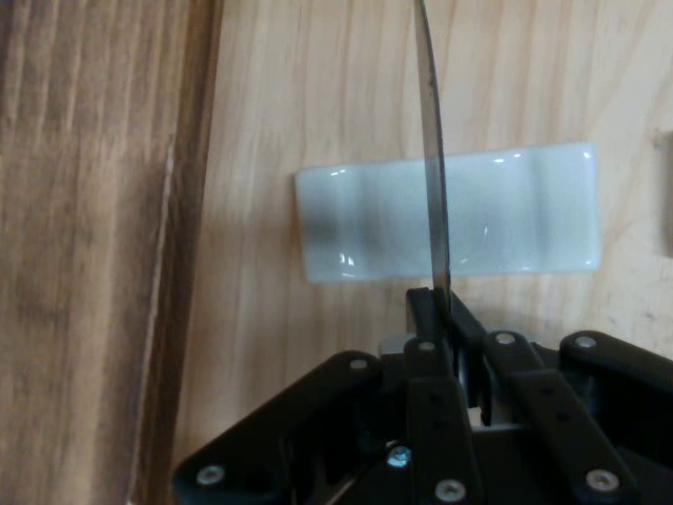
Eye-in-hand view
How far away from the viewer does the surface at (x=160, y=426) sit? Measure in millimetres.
151 millimetres
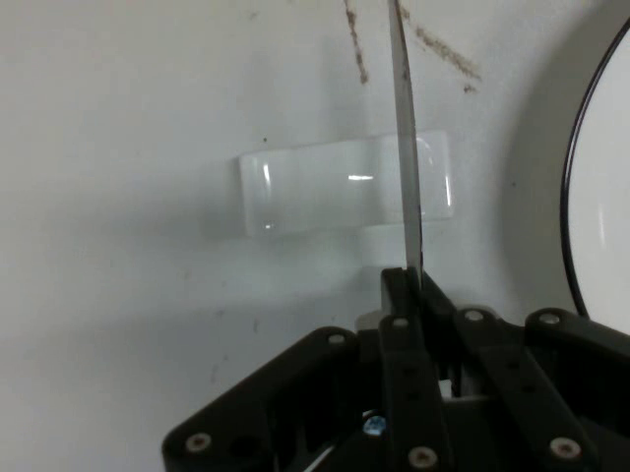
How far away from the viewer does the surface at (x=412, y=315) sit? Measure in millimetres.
160 millimetres
